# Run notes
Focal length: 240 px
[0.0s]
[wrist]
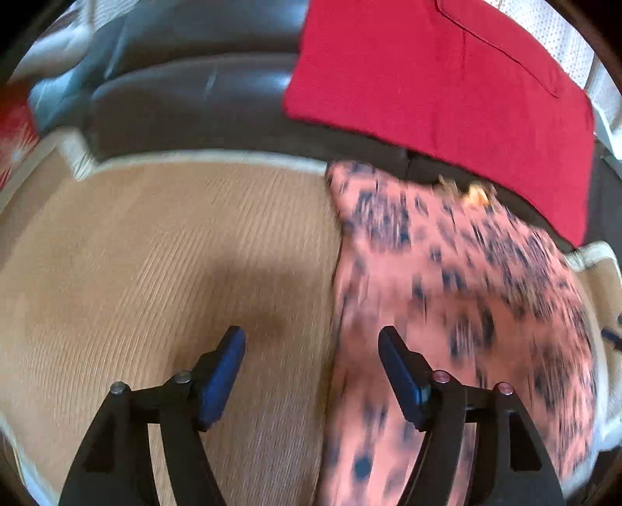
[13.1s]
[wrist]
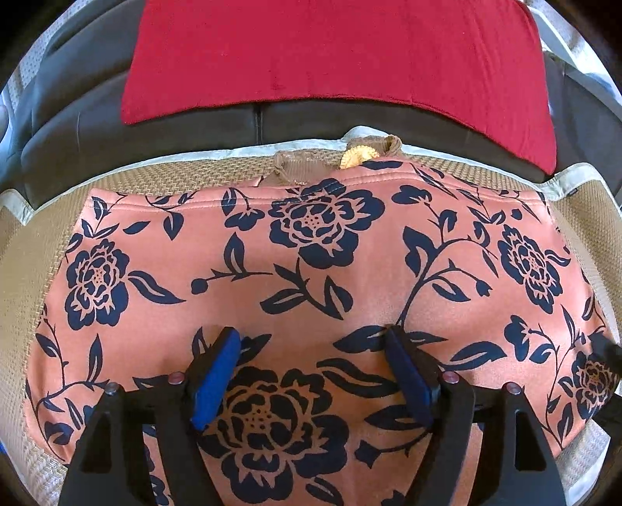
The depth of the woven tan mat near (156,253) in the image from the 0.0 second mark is 0.192 metres.
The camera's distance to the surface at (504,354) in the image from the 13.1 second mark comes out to 0.086 metres.
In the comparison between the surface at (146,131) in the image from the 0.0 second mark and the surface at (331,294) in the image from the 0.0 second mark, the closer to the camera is the surface at (331,294) in the image from the 0.0 second mark.
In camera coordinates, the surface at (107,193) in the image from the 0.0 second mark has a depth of 0.240 metres.
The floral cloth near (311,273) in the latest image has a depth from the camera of 0.130 metres.
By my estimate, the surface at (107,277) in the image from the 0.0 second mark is 0.168 metres from the camera.
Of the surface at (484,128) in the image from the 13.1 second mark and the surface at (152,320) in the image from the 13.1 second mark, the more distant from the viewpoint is the surface at (484,128) in the image from the 13.1 second mark.
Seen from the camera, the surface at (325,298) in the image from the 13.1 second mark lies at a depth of 0.122 metres.
